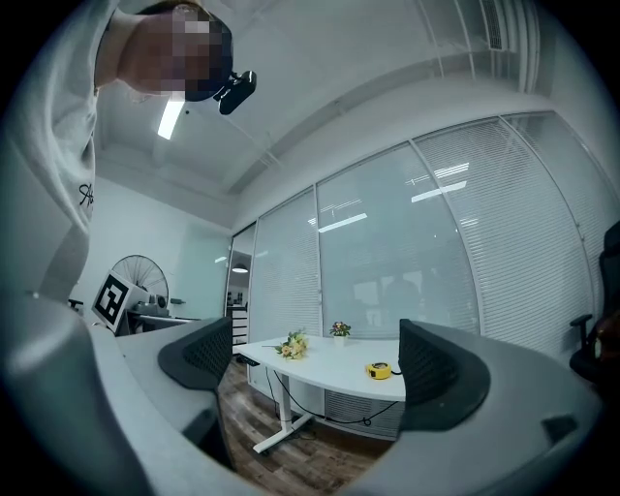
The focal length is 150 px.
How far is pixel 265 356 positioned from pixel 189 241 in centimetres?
231.9

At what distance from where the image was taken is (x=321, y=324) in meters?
1.081

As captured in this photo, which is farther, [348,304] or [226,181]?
[226,181]

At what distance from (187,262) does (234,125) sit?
2.074m

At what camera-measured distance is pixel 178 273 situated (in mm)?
1747

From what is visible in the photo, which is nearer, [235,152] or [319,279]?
[319,279]

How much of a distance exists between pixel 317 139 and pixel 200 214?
2371mm

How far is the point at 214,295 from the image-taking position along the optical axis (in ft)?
6.911

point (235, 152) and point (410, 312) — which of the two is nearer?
point (410, 312)

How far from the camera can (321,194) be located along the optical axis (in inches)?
59.52

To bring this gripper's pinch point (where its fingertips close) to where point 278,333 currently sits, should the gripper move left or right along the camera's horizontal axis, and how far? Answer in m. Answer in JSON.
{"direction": "left", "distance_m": 0.309}

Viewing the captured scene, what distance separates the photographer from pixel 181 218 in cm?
196.5

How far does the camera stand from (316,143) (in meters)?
1.828

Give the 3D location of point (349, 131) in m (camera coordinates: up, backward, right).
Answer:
(1.445, -1.504, 0.479)

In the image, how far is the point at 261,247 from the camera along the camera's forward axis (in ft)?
6.230

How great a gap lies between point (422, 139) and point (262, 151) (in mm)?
2203

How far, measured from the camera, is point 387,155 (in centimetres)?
114.4

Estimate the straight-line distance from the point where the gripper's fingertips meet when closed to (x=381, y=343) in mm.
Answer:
924

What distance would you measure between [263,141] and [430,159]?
7.265ft

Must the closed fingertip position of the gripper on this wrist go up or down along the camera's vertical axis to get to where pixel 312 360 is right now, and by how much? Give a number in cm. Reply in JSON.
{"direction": "down", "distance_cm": 46.6}

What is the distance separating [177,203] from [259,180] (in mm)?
1554

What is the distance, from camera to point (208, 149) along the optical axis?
6.479 feet

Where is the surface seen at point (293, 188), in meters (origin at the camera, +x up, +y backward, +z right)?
(0.769, -1.808, -0.225)

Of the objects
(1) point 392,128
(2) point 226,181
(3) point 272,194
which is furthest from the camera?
(2) point 226,181

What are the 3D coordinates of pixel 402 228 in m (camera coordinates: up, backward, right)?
(0.140, -0.933, 0.649)

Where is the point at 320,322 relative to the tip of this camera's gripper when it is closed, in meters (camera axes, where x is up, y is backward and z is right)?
(-0.536, -0.986, 0.084)

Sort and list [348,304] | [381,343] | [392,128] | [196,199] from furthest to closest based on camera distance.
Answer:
[196,199] → [392,128] → [348,304] → [381,343]
